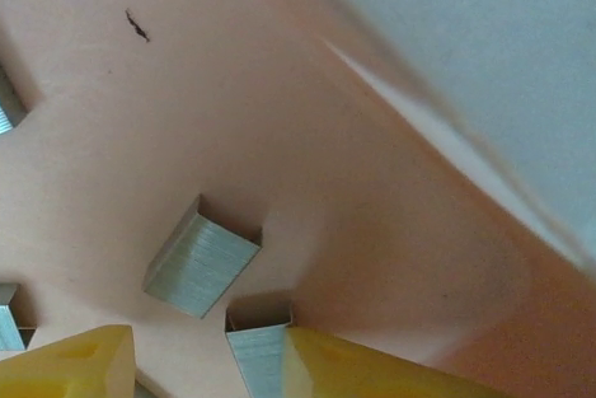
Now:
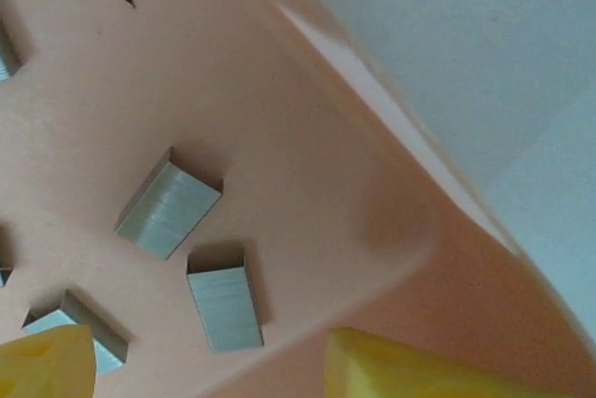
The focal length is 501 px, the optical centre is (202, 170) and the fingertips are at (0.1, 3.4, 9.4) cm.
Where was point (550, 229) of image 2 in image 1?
out of view
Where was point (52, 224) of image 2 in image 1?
[75, 281]
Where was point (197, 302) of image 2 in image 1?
[238, 362]
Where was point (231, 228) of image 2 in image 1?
[275, 281]
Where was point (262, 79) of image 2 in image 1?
[302, 113]
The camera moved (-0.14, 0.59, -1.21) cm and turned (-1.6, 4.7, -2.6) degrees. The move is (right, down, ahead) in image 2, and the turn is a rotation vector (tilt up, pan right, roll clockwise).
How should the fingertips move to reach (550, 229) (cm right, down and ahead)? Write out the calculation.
Same point in image 1: out of view, so can't triangulate
Depth ≈ 10.4 cm
Right of the camera = (x - centre x) × depth / focal length = (550 - 202) × 10.4 / 501 = 7.2 cm
Down from the camera = (y - centre y) × depth / focal length = (229 - 170) × 10.4 / 501 = 1.2 cm
From the fingertips = (right, down, depth) - fingertips = (7.2, 1.2, 10.4) - (0.1, 3.4, 9.4) = (7.1, -2.2, 1.0) cm
Would closing now pinch that exact spot? no
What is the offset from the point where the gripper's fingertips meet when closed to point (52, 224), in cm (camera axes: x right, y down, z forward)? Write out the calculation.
Same point in image 1: (75, 281)
Lens distortion: small
Corrected for the turn = (75, 281) rotated by (1.6, -4.7, 2.6) degrees = (26, 262)
Disparity in y = 262 - 224 = 38 px
Pixels from centre = 262 - 170 = 92 px
Depth = (focal length × move down - pixels from centre × move ahead) / disparity = (501 × 0.59 - 92 × (-1.21)) / 38 = (295.59 - (-111.32)) / 38 = 406.91 / 38 = 10.7 cm
Right of the camera = (x - centre x) × depth / focal length = (52 - 202) × 10.7 / 501 = -3.2 cm
Down from the camera = (y - centre y) × depth / focal length = (224 - 170) × 10.7 / 501 = 1.2 cm
From the fingertips = (right, down, depth) - fingertips = (-3.2, 1.2, 10.7) - (0.1, 3.4, 9.4) = (-3.3, -2.2, 1.3) cm
Would closing now pinch that exact spot? no
